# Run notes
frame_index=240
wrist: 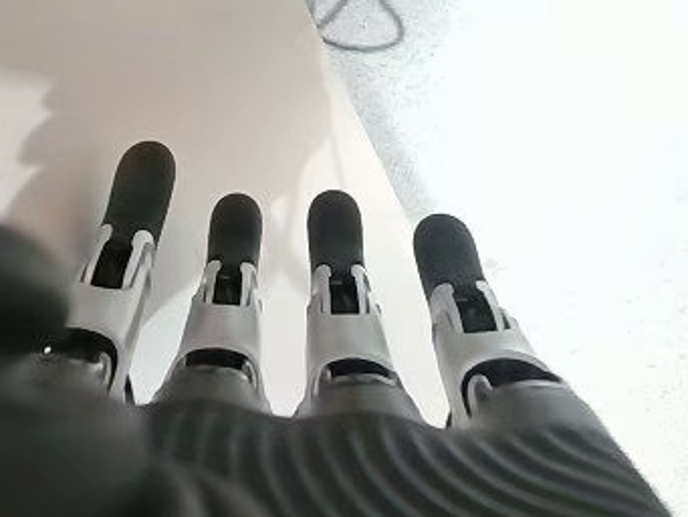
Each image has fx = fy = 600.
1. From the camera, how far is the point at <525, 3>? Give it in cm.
50.8 cm.
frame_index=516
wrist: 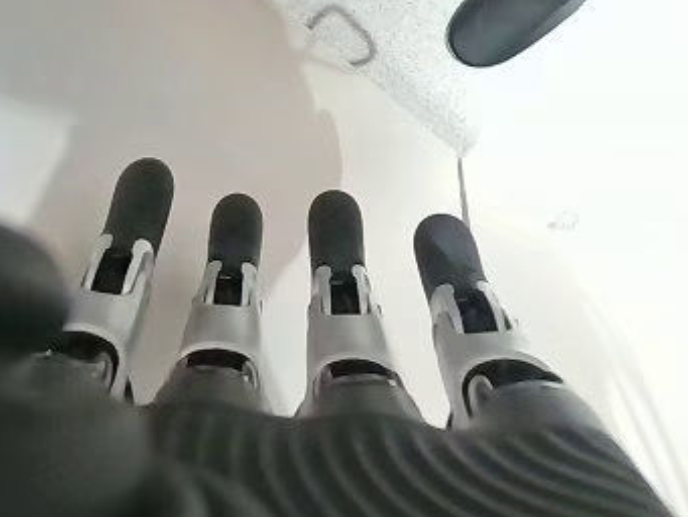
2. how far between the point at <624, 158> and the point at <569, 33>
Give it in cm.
11.5 cm.
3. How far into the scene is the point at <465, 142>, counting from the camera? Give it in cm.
55.9 cm.
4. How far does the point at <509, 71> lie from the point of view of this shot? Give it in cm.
53.4 cm.
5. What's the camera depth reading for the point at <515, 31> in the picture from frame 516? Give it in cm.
50.6 cm.
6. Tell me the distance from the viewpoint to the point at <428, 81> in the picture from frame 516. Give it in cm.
54.3 cm.
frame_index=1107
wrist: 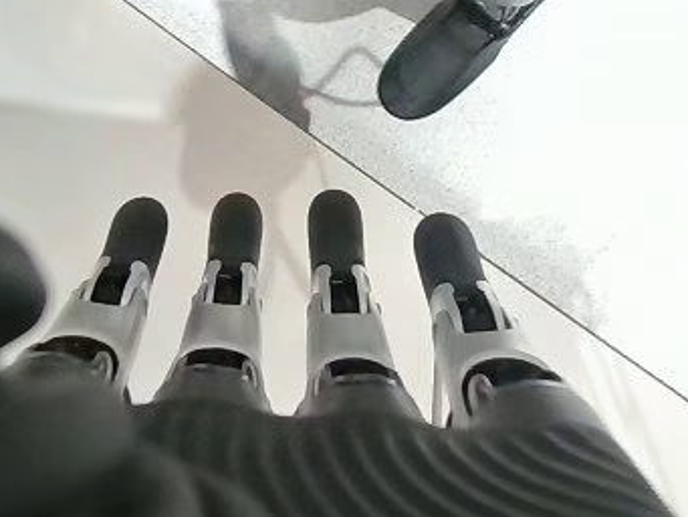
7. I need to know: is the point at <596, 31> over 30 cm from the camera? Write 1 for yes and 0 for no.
1
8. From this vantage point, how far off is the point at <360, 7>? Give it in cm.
50.7 cm.
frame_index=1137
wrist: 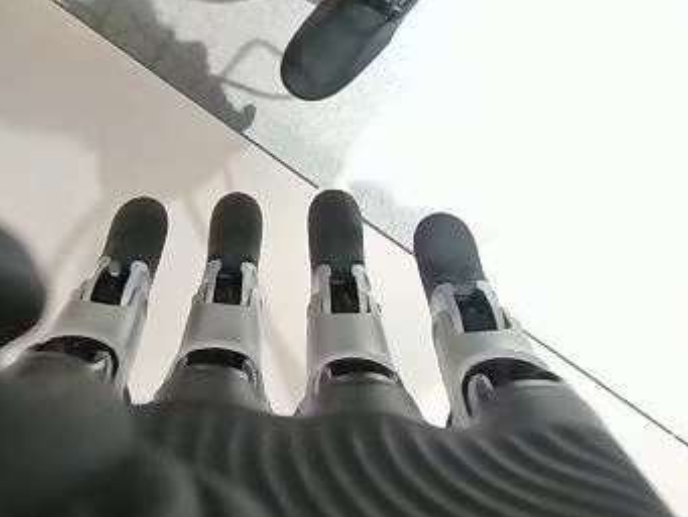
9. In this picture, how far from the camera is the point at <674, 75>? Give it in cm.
53.1 cm.
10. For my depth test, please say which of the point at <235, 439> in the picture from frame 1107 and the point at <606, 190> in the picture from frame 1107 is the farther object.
The point at <606, 190> in the picture from frame 1107.
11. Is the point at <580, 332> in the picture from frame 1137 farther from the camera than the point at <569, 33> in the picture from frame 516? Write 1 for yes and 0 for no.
1
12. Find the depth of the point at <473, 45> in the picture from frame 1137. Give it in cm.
52.1 cm.
